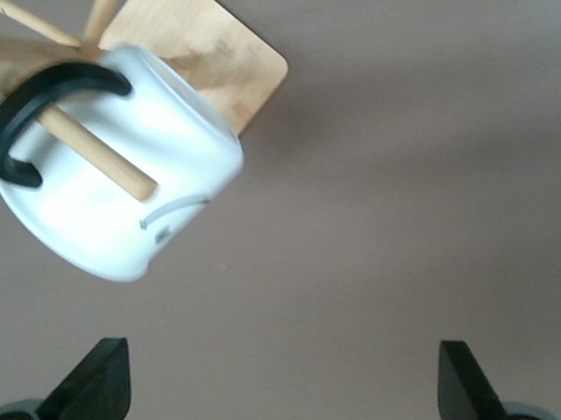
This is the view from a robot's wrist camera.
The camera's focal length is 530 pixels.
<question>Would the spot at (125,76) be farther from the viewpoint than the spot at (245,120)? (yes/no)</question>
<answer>No.</answer>
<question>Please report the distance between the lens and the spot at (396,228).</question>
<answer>The spot at (396,228) sits about 53.8 centimetres away.</answer>
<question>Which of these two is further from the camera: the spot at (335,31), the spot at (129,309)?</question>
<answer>The spot at (129,309), by depth.</answer>
